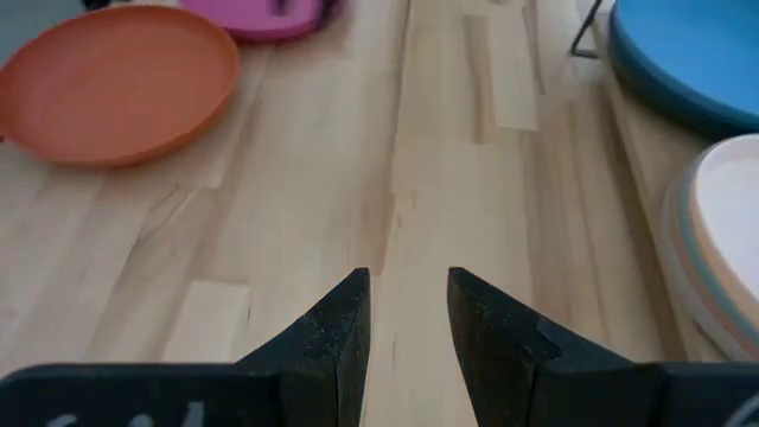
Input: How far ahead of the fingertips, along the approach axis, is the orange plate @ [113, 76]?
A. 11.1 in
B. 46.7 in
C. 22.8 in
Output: A
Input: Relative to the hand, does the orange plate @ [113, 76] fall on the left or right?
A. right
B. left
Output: B
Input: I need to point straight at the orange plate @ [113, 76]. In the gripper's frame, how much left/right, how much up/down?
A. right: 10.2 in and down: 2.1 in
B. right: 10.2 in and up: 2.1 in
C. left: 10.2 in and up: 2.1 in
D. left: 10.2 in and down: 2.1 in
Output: C
